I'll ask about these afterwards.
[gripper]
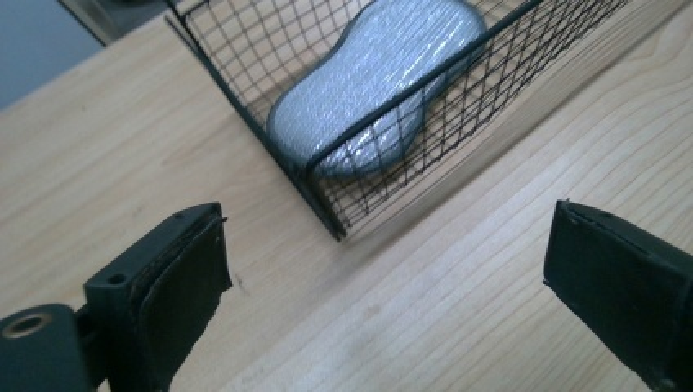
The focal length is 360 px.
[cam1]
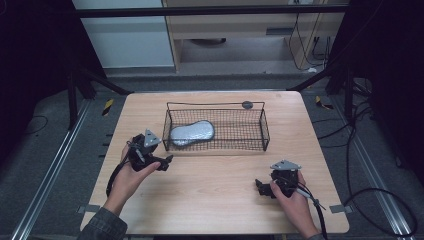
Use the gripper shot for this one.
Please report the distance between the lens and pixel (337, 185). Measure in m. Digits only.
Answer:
0.222
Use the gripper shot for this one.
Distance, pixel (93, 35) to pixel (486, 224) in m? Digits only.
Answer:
1.402
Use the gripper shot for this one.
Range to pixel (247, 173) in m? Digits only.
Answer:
0.243
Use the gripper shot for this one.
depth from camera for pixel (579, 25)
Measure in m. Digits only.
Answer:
0.233
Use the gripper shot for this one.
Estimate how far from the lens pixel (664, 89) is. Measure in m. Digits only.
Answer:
0.207
